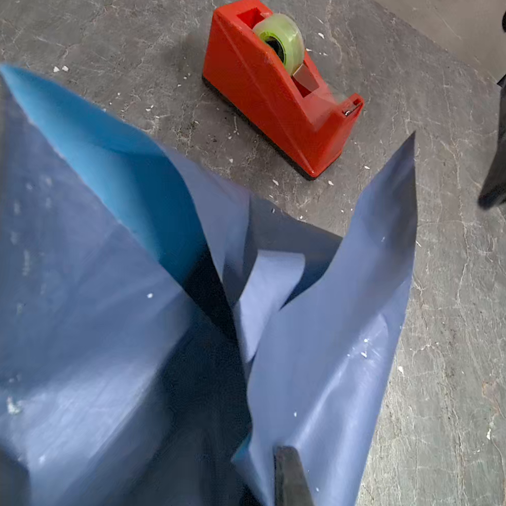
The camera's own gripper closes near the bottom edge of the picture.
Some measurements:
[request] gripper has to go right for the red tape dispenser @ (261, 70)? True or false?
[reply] False
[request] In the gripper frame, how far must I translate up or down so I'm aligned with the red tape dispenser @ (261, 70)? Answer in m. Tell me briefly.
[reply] 0.105 m up.
